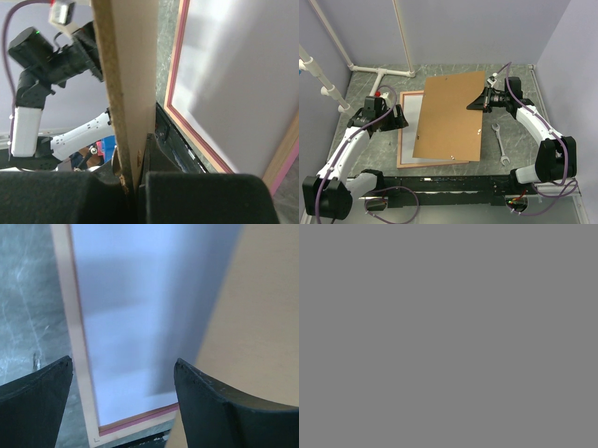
Query: I need the approach-axis distance from the fingertips to the plain white sheet at (x=135, y=317).
Result: 11.0 centimetres
Query: gripper has to go right for the brown backing board at (x=270, y=317)? Write 1 for yes and 0 for no.
Result: 1
Query: What distance along the pointing axis separates the jaws from the brown backing board at (x=270, y=317)?
Result: 3.1 centimetres
